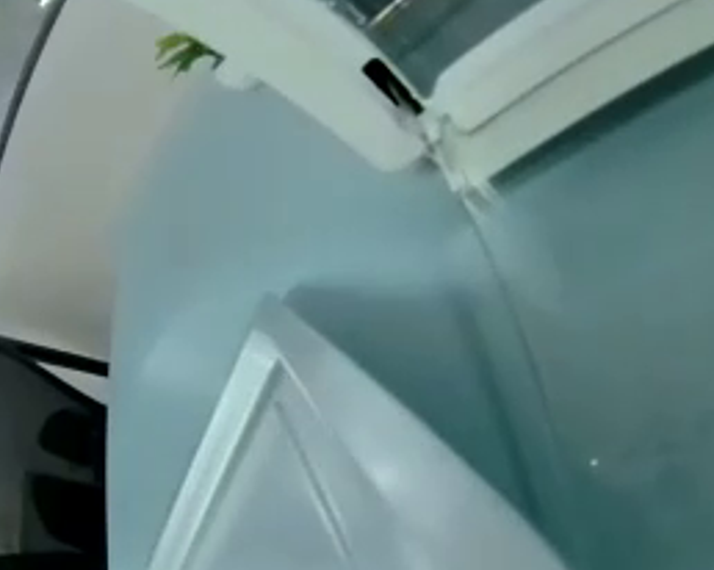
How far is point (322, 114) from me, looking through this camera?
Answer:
14.8 centimeters.
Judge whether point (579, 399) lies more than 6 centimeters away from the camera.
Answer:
Yes.
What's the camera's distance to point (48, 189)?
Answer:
65.8 centimeters.
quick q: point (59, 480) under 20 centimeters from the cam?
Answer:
No.
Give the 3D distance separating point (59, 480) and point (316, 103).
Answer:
80.1 centimeters.
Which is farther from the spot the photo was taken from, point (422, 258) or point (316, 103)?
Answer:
Point (422, 258).
